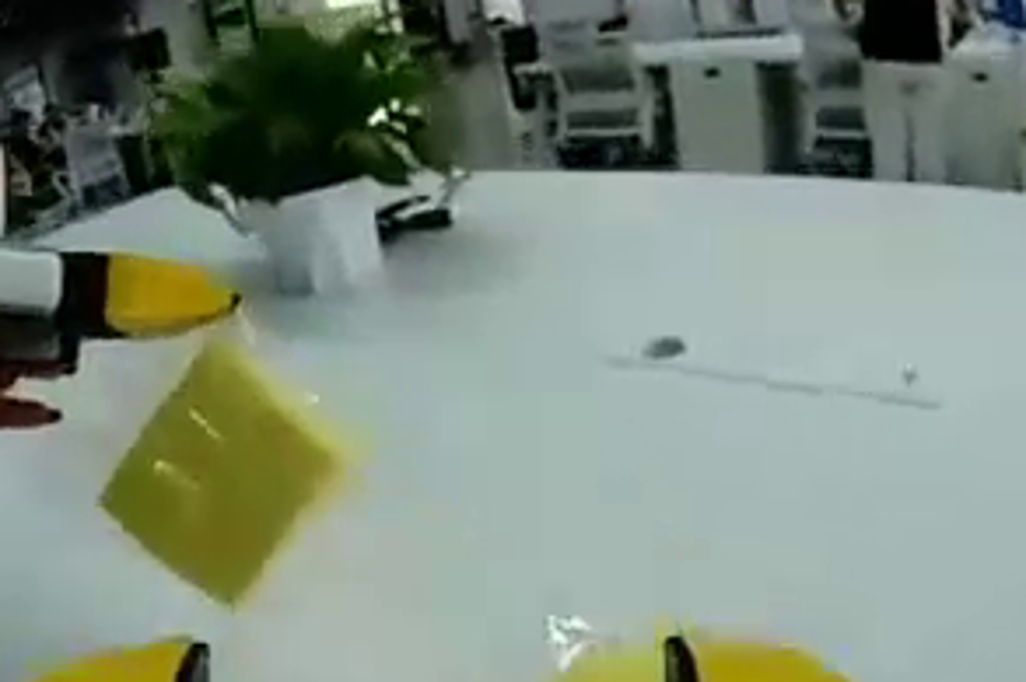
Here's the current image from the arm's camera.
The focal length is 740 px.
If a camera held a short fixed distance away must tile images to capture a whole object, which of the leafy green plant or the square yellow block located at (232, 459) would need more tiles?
the leafy green plant

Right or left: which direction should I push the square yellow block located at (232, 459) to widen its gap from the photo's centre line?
left

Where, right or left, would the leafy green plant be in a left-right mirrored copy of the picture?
right

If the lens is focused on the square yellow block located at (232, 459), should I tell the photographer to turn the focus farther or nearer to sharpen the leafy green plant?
farther

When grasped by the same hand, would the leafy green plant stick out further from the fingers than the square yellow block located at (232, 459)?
yes

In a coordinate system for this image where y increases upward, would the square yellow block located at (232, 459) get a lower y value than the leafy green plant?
yes

